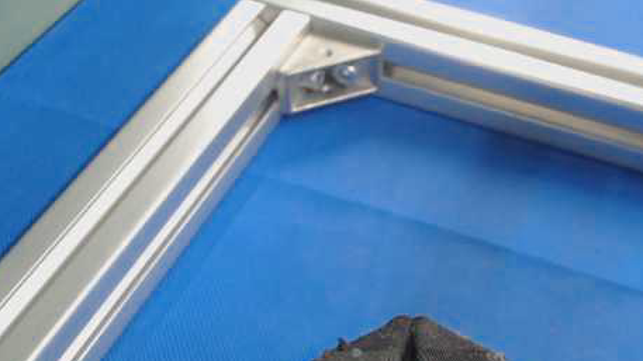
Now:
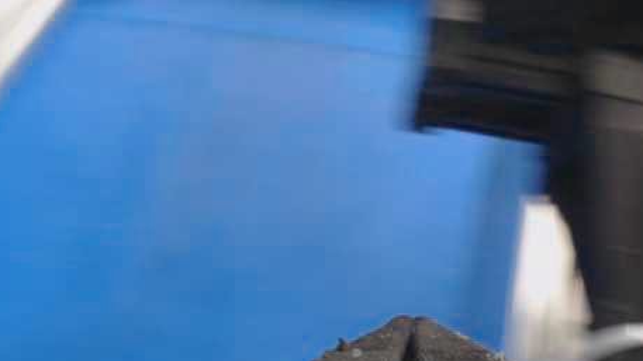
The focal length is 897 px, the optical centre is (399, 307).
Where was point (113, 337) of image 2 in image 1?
out of view
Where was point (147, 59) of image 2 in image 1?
[376, 265]
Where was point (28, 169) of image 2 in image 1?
out of view
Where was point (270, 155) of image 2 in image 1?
out of view
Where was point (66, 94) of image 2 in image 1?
[259, 311]
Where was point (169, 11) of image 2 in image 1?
[414, 186]
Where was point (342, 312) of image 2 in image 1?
out of view
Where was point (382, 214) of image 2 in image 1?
out of view
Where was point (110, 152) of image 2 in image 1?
out of view
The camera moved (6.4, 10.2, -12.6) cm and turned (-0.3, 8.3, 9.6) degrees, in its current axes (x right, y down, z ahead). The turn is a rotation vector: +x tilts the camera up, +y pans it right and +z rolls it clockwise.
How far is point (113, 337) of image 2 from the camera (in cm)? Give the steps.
In image 1: out of view, so can't triangulate
Depth by eye ≈ 32.7 cm
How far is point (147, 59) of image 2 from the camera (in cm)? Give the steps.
In image 1: (376, 265)
Lens distortion: small
Corrected for the turn = (376, 265) rotated by (0.3, -8.3, -9.6) degrees = (238, 275)
Disparity in y = 275 − 59 = 216 px
Pixels from centre = 275 − 307 = -32 px
Depth = (focal length × move down − pixels from centre × move ahead) ÷ disparity = (897 × 10.2 − (-32) × (-12.6)) ÷ 216 = (9149.4 − 403.2) ÷ 216 = 8746.2 ÷ 216 = 40.5 cm
